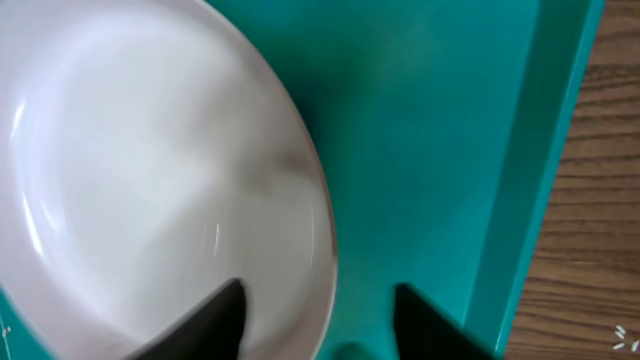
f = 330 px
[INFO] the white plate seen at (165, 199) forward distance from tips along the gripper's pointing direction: 7 centimetres.
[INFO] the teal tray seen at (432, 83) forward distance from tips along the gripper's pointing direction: 8 centimetres.
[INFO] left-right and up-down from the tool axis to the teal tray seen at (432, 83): 5 centimetres right; 5 centimetres up.
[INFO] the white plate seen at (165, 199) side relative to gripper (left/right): Left.
